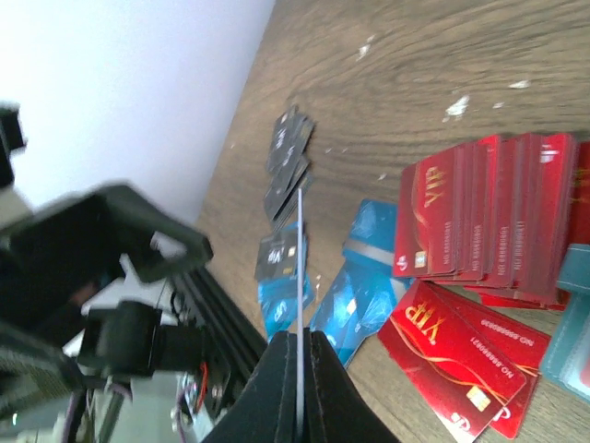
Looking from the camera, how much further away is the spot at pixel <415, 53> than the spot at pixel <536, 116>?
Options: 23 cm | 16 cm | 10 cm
10 cm
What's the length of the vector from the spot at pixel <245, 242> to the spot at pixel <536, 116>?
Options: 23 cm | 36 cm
36 cm
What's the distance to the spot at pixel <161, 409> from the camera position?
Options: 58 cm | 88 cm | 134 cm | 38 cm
58 cm
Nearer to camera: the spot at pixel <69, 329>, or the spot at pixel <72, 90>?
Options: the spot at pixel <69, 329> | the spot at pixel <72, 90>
the spot at pixel <69, 329>
